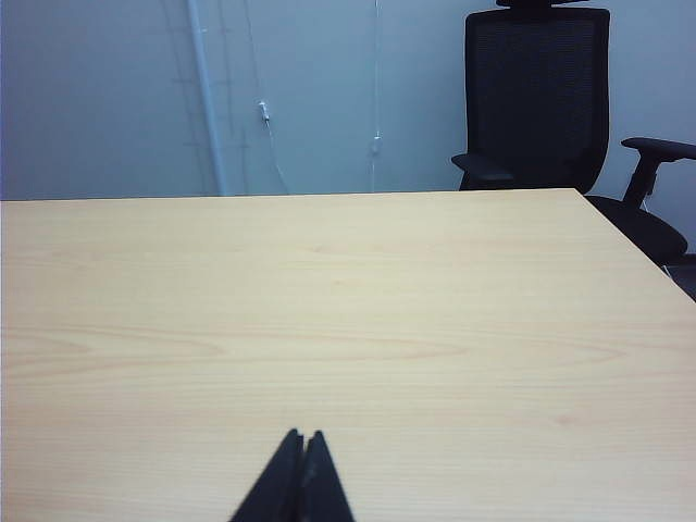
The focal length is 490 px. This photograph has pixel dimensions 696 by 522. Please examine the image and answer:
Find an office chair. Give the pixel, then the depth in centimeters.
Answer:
[536,98], 142.7 centimeters

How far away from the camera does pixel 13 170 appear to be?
1917mm

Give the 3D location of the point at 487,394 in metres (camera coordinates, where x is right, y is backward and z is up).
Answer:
(0.092, -0.341, -0.093)

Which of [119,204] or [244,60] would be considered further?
[244,60]

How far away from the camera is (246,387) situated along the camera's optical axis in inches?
14.05

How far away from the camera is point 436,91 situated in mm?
1748

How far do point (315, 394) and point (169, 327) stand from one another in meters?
0.16

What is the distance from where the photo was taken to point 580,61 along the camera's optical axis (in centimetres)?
142.2

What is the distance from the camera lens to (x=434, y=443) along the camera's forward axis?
0.997 ft

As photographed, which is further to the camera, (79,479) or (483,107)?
(483,107)

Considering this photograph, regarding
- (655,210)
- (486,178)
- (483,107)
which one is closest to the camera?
(486,178)

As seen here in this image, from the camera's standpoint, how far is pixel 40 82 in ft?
5.84

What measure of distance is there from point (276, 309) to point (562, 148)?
1303 millimetres

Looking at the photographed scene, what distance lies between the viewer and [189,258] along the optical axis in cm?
55.2

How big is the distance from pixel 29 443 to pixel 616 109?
186.2cm

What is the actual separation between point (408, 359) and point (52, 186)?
79.82 inches

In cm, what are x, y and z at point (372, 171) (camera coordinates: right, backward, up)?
(6.9, -187.9, 33.6)

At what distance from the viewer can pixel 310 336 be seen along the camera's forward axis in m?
0.41
